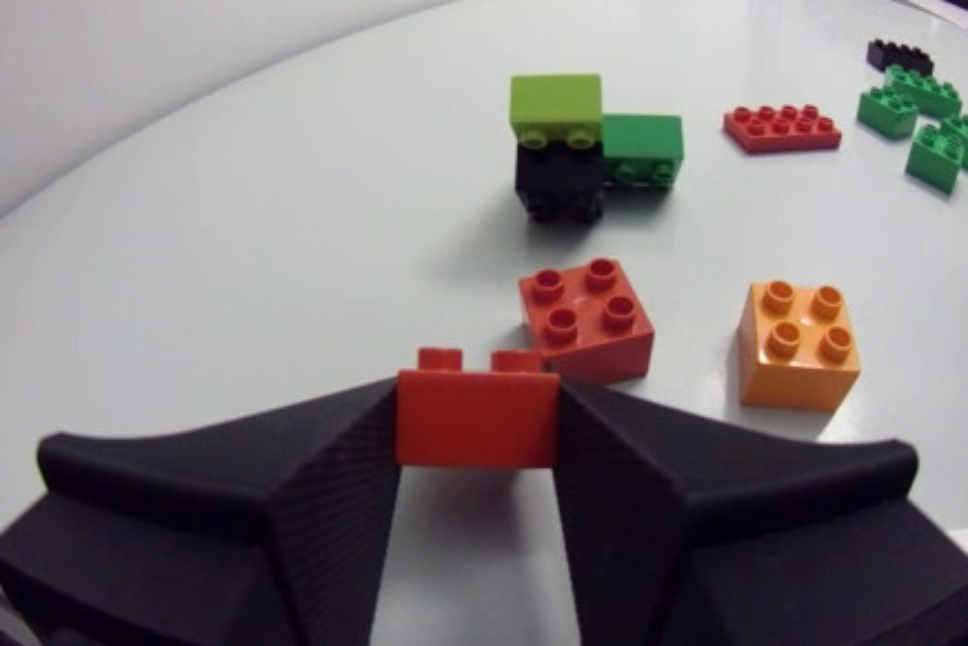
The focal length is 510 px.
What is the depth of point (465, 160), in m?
0.251
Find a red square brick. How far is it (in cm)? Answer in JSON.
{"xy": [587, 318], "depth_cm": 13.2}
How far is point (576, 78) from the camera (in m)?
0.162
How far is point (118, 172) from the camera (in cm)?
34.3
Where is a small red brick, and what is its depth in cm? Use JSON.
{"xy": [478, 409], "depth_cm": 9.4}
